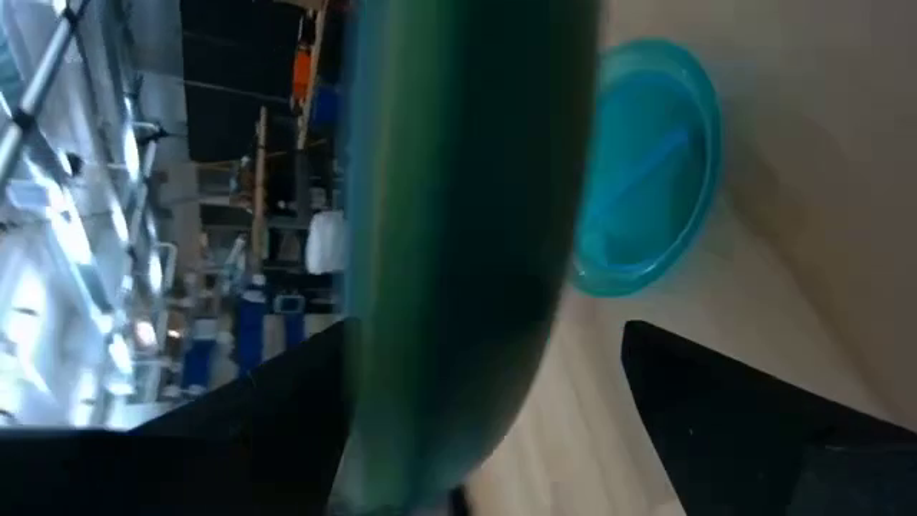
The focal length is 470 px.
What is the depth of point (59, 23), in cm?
329.0
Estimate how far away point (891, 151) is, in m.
0.17
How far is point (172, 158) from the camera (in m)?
3.80
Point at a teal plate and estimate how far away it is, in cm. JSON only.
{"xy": [648, 171], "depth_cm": 27.3}
